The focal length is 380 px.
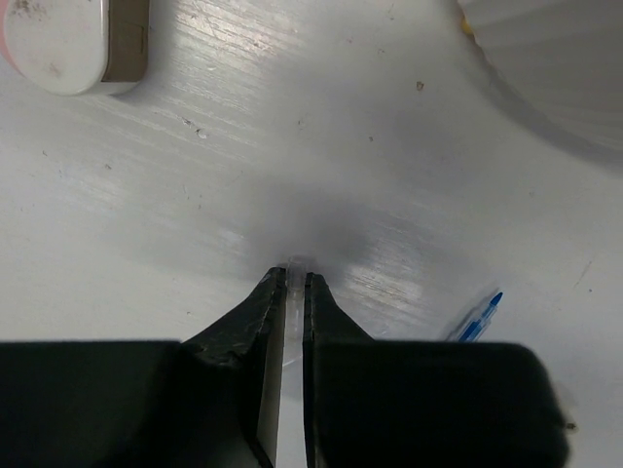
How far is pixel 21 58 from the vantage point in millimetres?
99

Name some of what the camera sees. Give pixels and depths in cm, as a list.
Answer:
- white-and-tan eraser (79,40): 9.7 cm

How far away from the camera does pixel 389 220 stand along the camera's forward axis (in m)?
0.14

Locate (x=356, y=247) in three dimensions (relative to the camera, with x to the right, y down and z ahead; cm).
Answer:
(1.7, 0.4, 14.7)

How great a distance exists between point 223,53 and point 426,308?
0.12m

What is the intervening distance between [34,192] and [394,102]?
13.3 centimetres

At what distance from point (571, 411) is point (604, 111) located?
0.16 meters

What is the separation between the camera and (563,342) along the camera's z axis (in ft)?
0.54

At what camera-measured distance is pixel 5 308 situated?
0.16m

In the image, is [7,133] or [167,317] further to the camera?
[167,317]

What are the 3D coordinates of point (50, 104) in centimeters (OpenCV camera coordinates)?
(-8.8, -4.5, 12.7)

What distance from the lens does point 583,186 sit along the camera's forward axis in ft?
0.46

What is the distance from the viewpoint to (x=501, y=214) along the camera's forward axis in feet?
0.47

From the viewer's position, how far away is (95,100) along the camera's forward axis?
0.416 ft

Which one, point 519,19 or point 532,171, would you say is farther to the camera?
point 532,171

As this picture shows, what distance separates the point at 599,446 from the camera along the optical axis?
0.19 metres

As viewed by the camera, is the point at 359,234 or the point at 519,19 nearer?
the point at 519,19

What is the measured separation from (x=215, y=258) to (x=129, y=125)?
56 mm
